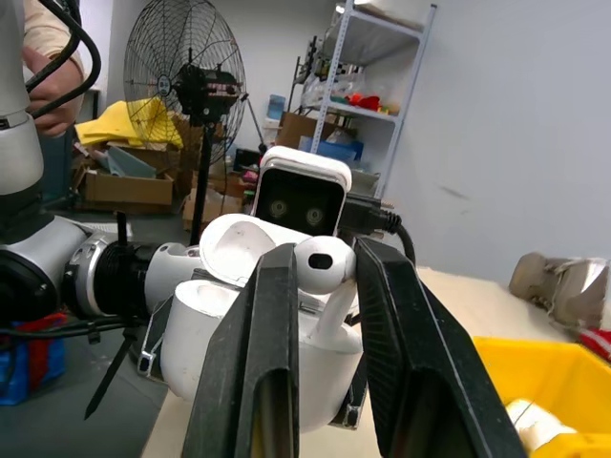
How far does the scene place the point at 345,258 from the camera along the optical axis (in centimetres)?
9.6

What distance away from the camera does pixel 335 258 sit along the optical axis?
0.096 m

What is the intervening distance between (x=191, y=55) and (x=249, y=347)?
111.1cm

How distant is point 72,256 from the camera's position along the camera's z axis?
28.6 centimetres

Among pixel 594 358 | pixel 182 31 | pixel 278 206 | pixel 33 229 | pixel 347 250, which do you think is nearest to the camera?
pixel 347 250

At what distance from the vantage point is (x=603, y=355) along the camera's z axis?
555 millimetres

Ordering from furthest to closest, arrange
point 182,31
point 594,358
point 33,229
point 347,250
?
point 182,31
point 594,358
point 33,229
point 347,250

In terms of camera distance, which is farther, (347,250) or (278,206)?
(278,206)

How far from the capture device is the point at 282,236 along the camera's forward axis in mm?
166

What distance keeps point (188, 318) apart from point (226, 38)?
1085mm

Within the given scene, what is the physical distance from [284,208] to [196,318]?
90 mm

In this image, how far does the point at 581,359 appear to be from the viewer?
37.6 cm

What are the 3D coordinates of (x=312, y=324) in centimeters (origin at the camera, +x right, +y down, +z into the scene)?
(0.4, 3.1, 12.2)

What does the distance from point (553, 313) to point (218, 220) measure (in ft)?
2.240

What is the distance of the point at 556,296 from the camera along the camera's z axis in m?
0.634

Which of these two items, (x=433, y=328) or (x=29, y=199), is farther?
(x=29, y=199)

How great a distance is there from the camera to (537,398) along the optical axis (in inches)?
14.96

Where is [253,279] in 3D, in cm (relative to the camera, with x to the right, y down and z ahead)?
(-1.0, 1.0, 7.8)

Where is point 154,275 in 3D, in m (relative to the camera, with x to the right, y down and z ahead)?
(-0.107, 0.034, 0.274)

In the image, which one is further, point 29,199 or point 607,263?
point 607,263

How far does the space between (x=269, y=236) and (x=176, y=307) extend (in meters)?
0.058

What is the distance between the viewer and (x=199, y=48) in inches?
40.06

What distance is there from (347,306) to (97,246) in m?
0.249
